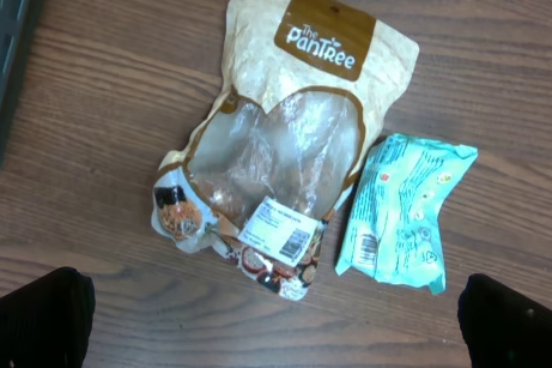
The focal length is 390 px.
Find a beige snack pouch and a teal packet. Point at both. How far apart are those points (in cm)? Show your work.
Beige snack pouch: pixel (254, 186), depth ≈ 27.4 cm
Teal packet: pixel (417, 168), depth ≈ 28.5 cm
Gap across the image ≈ 12.0 cm
Depth gap = 28.5 − 27.4 = 1.1 cm
Straight-line distance = √(gap across the image² + depth gap²) = √(12.0² + 1.1²) = 12.1 cm
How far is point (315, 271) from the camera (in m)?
0.303
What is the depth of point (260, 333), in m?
0.309
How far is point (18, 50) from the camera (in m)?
0.261
